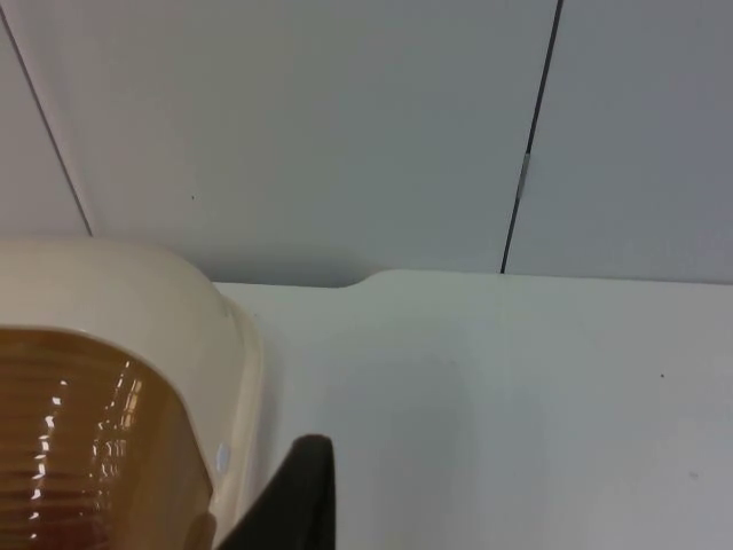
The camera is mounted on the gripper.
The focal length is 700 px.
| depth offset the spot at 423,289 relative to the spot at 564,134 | 0.112 m |
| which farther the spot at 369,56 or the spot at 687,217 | the spot at 687,217 |
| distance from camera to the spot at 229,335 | 0.408 m |
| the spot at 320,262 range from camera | 0.680 m |
